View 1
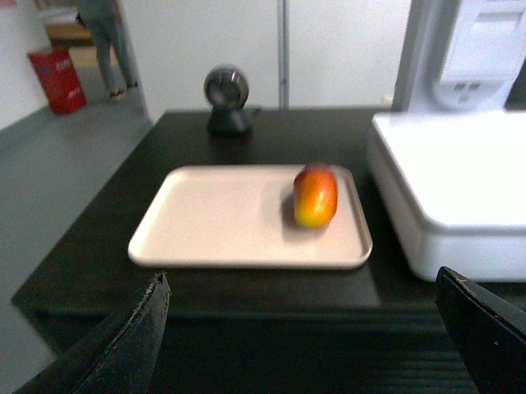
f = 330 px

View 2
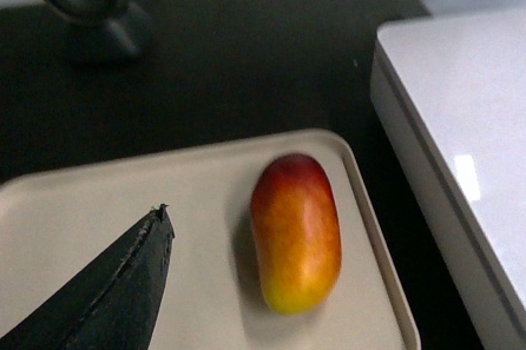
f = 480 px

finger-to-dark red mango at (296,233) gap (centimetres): 22
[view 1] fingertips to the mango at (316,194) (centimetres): 33
